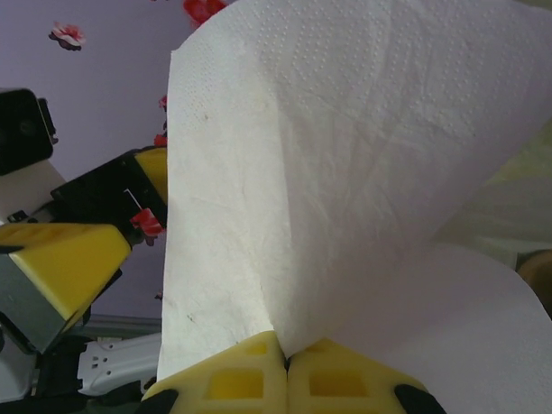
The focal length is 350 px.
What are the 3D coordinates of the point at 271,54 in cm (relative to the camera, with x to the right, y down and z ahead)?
(-0.1, -4.1, 9.4)

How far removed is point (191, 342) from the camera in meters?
0.12

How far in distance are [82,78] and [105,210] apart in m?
0.42

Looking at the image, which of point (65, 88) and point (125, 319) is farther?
point (125, 319)

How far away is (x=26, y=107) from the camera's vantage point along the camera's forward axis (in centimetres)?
20.1

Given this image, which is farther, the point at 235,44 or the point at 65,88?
the point at 65,88

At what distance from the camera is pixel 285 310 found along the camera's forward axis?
80mm

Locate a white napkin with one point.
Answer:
(349, 173)

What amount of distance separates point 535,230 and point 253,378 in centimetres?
37.6

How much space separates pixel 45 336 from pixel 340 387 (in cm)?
14.5

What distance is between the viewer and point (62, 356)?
476 millimetres

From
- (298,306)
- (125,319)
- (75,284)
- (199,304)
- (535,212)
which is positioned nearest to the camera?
(298,306)

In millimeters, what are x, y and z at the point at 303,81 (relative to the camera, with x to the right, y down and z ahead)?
(7, -33, 92)

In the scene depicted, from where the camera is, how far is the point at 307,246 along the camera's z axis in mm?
83

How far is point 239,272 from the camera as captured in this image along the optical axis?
0.10 m

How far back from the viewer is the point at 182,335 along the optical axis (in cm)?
12.8

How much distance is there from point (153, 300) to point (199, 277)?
748 mm

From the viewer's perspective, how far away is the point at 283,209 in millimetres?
87
